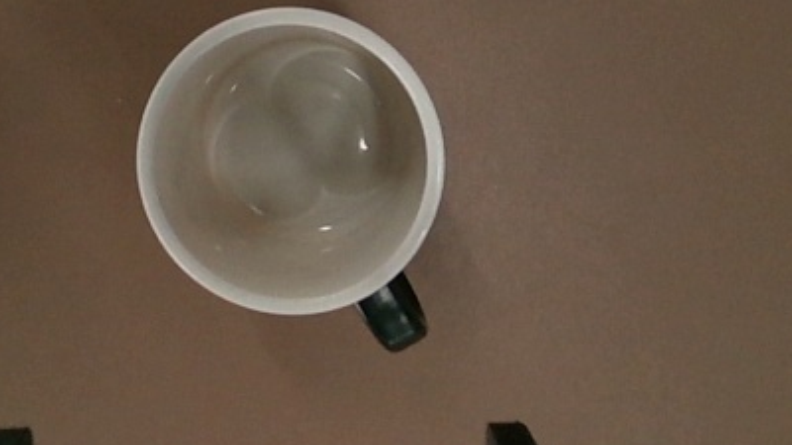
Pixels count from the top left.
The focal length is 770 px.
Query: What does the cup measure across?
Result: 0.097 m
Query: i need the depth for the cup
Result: 0.323 m
